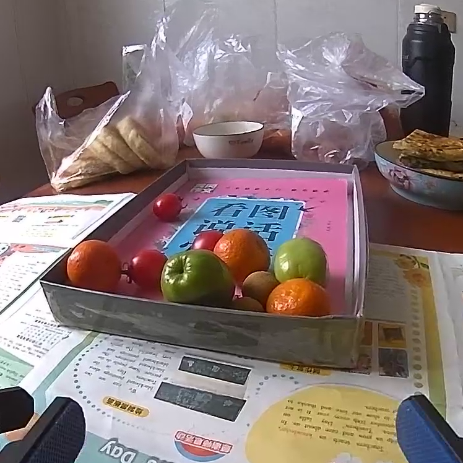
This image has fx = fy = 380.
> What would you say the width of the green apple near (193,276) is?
In reality, the green apple near (193,276) is 4.3 cm wide.
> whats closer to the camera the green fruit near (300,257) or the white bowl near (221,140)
Comparing the green fruit near (300,257) with the white bowl near (221,140), the nearer to the camera is the green fruit.
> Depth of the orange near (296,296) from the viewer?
The image puts the orange near (296,296) at a depth of 21.6 cm.
